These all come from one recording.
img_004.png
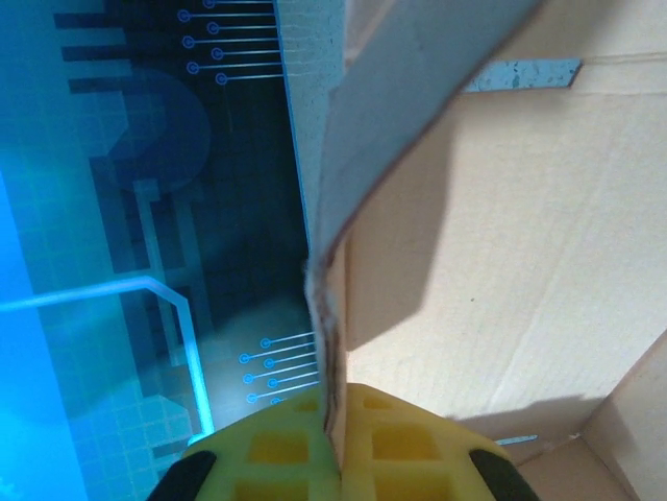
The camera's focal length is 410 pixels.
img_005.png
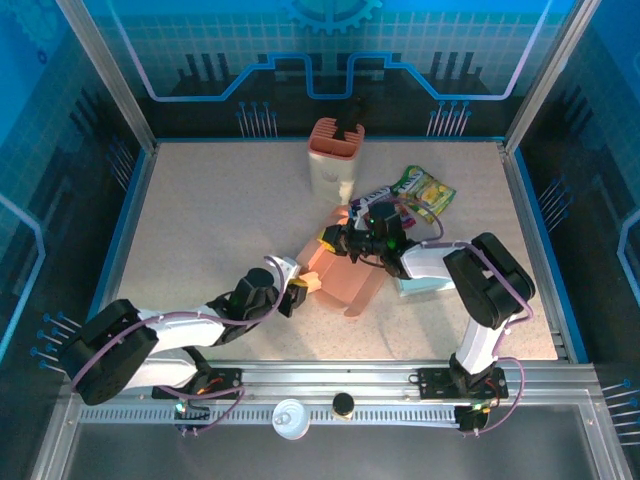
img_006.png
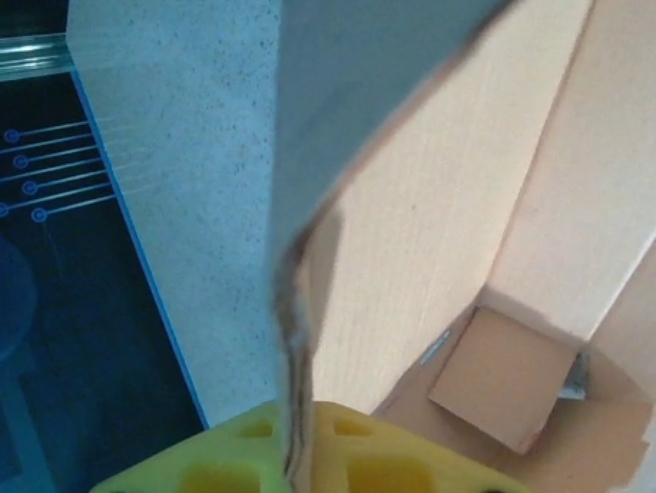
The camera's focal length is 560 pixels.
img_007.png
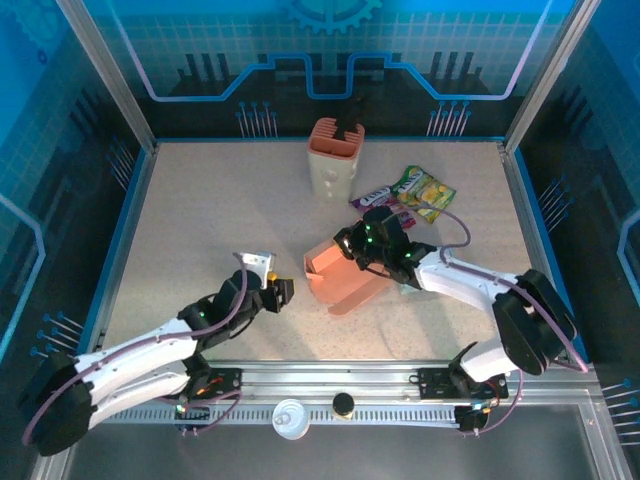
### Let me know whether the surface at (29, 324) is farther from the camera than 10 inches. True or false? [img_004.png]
True

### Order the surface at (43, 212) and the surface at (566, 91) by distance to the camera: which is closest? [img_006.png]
I'd say the surface at (566, 91).

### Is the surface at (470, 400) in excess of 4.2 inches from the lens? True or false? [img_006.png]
True

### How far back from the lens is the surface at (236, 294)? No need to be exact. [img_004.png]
Around 26 inches.

